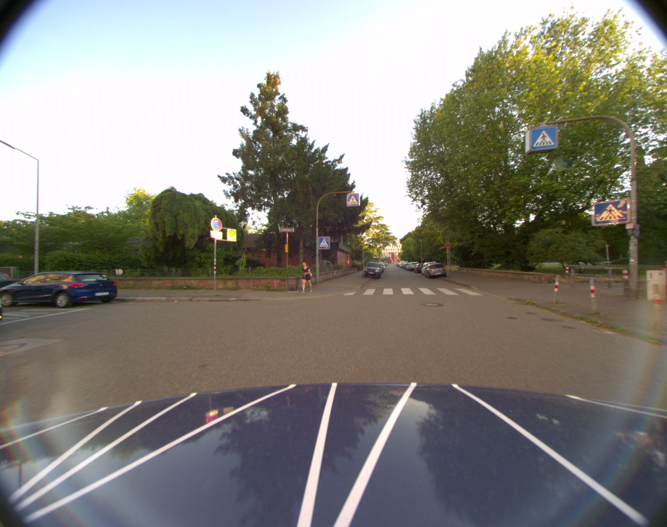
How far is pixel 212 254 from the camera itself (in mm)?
15182

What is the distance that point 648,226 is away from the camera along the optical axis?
15.5 m

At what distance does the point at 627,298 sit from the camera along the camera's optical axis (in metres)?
8.02

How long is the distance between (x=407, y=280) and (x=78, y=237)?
26289mm

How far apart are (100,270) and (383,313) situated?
21650 millimetres

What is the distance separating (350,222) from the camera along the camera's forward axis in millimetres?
24980

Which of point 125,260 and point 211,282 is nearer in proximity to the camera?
point 211,282

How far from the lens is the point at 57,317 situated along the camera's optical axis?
7.97m

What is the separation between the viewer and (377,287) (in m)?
16.2

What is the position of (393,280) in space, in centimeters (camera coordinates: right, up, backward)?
(564, -135, -2269)

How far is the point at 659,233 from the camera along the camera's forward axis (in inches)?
689

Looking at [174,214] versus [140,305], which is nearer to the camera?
[140,305]

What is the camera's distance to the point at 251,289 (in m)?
12.8

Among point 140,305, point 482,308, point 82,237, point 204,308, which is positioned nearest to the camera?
point 482,308

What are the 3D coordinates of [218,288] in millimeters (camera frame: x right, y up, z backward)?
(-6514, -1260, -13093)

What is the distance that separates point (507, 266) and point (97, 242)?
36350mm

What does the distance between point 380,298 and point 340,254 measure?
70.2 ft

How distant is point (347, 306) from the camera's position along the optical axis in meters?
9.00

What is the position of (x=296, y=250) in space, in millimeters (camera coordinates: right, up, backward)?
(-3523, 1431, -21439)

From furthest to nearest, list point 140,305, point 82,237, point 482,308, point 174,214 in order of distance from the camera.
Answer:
point 82,237, point 174,214, point 140,305, point 482,308

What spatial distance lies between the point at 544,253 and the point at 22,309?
25449 mm

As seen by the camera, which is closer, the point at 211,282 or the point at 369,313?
the point at 369,313

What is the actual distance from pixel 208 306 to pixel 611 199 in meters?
26.8
